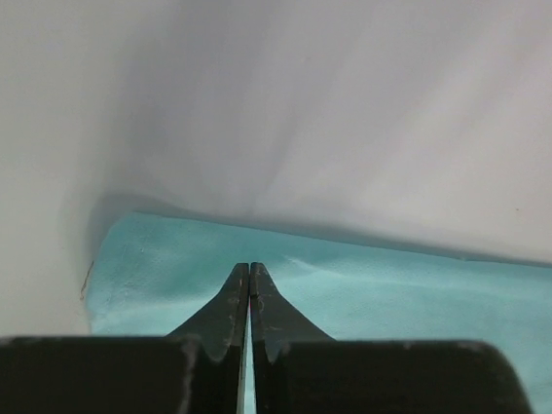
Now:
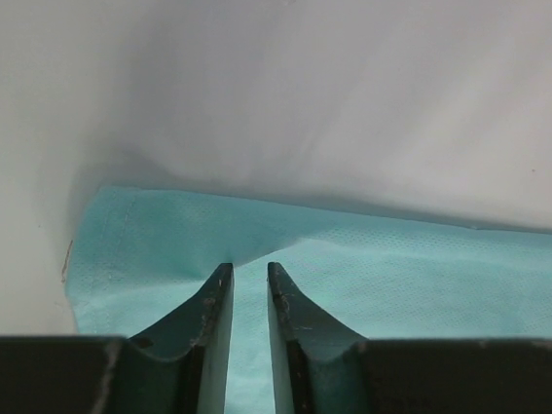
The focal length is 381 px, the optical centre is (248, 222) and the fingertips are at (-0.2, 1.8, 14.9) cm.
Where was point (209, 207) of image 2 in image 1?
[219, 234]
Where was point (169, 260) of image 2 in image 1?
[180, 280]
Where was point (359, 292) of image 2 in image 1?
[357, 315]
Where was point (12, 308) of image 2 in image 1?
[32, 321]
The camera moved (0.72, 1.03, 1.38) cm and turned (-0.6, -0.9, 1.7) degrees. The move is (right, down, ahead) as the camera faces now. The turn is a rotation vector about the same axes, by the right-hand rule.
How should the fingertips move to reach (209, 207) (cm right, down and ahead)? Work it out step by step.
In image 1: (219, 234)
Lens distortion: small
Corrected for the turn = (219, 234) rotated by (0.6, 0.9, -1.7) degrees = (225, 231)
Disparity in y = 231 - 207 = 24 px
Pixels from centre = 231 - 222 = 9 px
Depth = (focal length · move down - pixels from centre · move ahead) / disparity = (381 · 1.03 - 9 · 1.38) / 24 = (392.43 - 12.42) / 24 = 380.01 / 24 = 15.8 cm
Right of the camera = (x - centre x) · depth / focal length = (209 - 248) · 15.8 / 381 = -1.6 cm
Down from the camera = (y - centre y) · depth / focal length = (207 - 222) · 15.8 / 381 = -0.6 cm
Offset = (right, down, depth) - fingertips = (-1.6, -0.6, 15.8) - (-0.2, 1.8, 14.9) = (-1.4, -2.4, 0.9) cm
Between the fingers? no
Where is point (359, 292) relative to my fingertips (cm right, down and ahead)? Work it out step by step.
In image 1: (357, 315)
Lens distortion: small
Corrected for the turn = (357, 315) rotated by (0.6, 0.9, -1.7) degrees = (366, 308)
Disparity in y = 308 - 292 = 16 px
Pixels from centre = 308 - 222 = 86 px
Depth = (focal length · move down - pixels from centre · move ahead) / disparity = (381 · 1.03 - 86 · 1.38) / 16 = (392.43 - 118.68) / 16 = 273.75 / 16 = 17.1 cm
Right of the camera = (x - centre x) · depth / focal length = (359 - 248) · 17.1 / 381 = 5.0 cm
Down from the camera = (y - centre y) · depth / focal length = (292 - 222) · 17.1 / 381 = 3.1 cm
Offset = (right, down, depth) - fingertips = (5.0, 3.1, 17.1) - (-0.2, 1.8, 14.9) = (5.2, 1.3, 2.2) cm
Between the fingers? no
